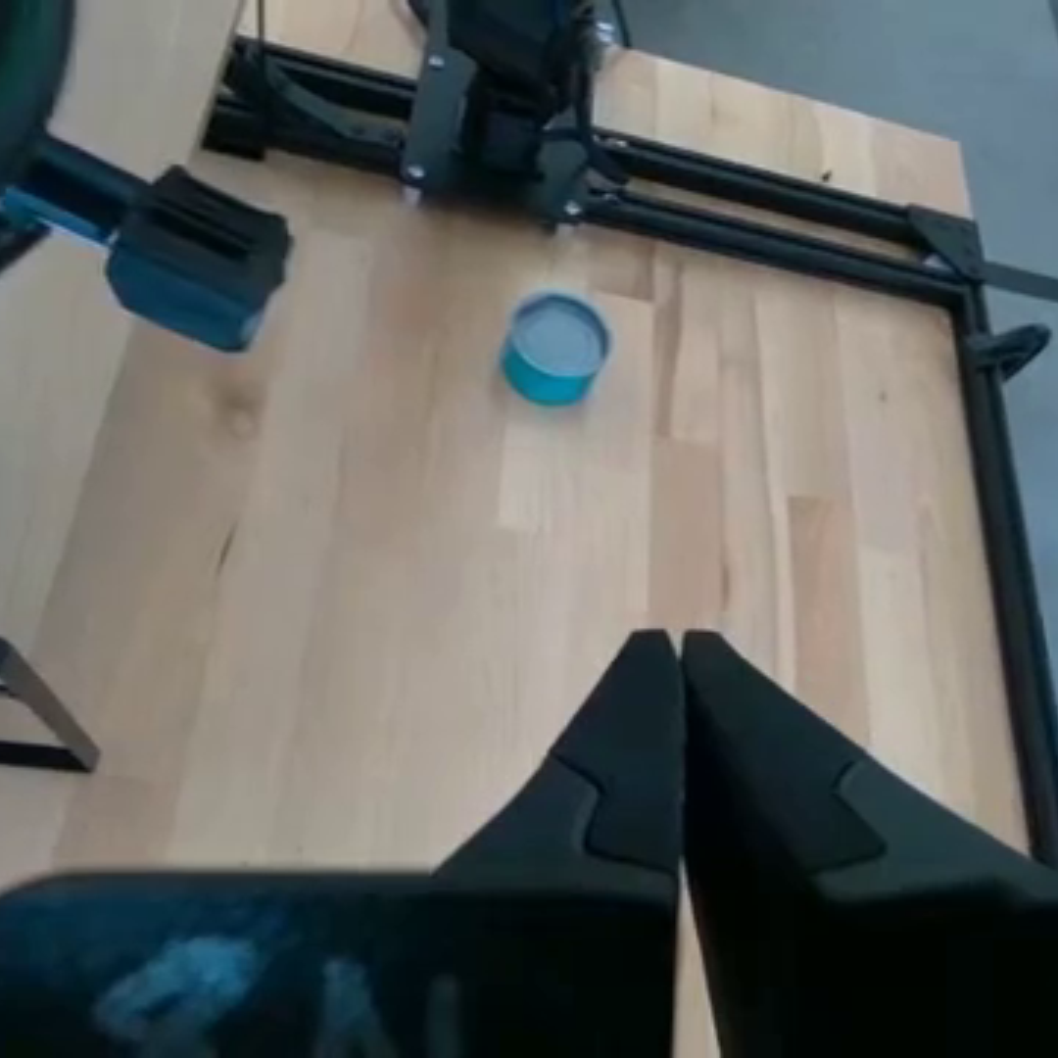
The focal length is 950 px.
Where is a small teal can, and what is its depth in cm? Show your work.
Position in the image: (553, 354)
Edge pixels: (540, 403), (571, 296)
Size in the image = sqrt((571 - 540)**2 + (403 - 296)**2) = 111 px
Actual size ~ 7.3 cm
Depth = focal length * actual size / size in the image = 950 * 7.3 / 111 = 62.5 cm
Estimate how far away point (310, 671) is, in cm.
49.3
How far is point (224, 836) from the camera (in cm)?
45.0
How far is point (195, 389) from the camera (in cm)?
54.3
